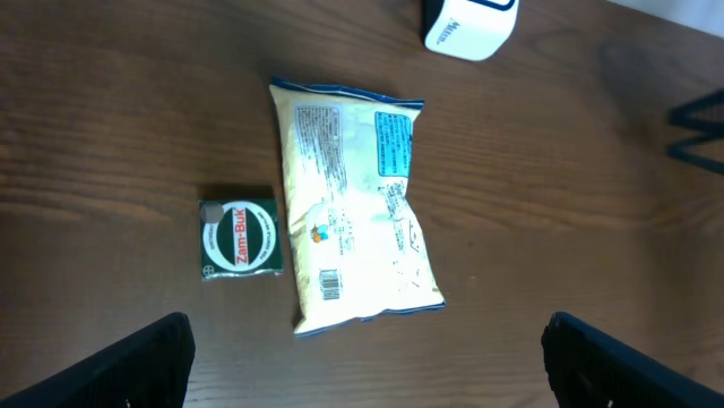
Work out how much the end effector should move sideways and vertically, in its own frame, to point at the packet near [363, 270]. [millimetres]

left by 1 mm, down by 110 mm

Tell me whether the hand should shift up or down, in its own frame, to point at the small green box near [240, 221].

down

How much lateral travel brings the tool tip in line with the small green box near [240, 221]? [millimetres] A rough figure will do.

left by 100 mm

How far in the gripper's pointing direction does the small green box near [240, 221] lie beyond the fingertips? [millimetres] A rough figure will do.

188 mm

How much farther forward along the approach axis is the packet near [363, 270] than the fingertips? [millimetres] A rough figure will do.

178 mm

